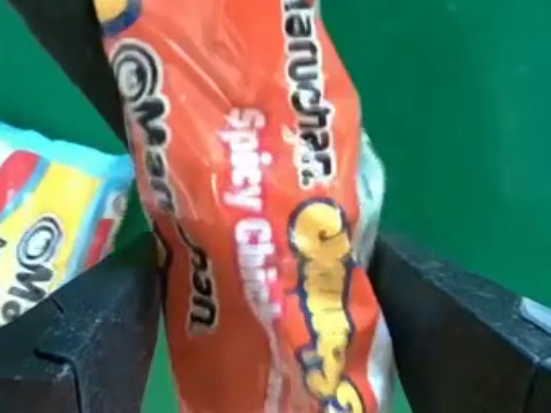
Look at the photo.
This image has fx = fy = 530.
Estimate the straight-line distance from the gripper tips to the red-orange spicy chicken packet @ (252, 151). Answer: The fingertips are 3.9 centimetres from the red-orange spicy chicken packet @ (252, 151).
